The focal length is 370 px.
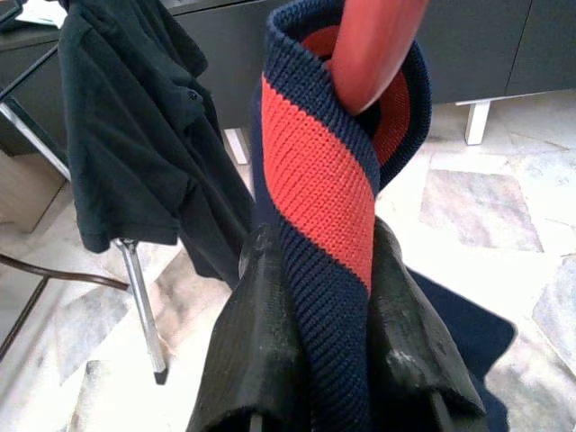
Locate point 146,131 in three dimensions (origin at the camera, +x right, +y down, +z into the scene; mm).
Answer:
(-176, -98, 438)

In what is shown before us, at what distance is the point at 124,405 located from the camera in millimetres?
805

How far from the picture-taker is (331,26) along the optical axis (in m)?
0.065

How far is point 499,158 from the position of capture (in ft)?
3.416

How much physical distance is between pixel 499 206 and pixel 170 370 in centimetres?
91.6

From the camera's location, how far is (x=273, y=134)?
0.197ft

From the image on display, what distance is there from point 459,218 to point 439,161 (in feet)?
0.697

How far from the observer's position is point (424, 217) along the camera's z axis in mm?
969

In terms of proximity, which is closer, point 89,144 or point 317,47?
point 317,47

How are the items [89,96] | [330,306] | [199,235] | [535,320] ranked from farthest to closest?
[535,320] > [199,235] > [89,96] > [330,306]

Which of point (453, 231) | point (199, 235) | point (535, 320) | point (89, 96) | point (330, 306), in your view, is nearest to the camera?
point (330, 306)

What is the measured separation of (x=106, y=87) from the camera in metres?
0.383

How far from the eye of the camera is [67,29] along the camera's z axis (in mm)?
359

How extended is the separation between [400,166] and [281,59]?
3.7 cm

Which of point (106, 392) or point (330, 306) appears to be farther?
point (106, 392)

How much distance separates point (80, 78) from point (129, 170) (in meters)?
0.105

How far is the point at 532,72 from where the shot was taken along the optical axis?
81.8 cm

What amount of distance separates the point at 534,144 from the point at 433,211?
385 millimetres

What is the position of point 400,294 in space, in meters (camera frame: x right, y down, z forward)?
(0.018, 0.014, 0.061)

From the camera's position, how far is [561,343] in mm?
720

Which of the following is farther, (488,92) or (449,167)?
(449,167)

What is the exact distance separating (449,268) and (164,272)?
2.461 ft

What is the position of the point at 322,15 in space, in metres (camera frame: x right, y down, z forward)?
(0.005, -0.035, 0.064)
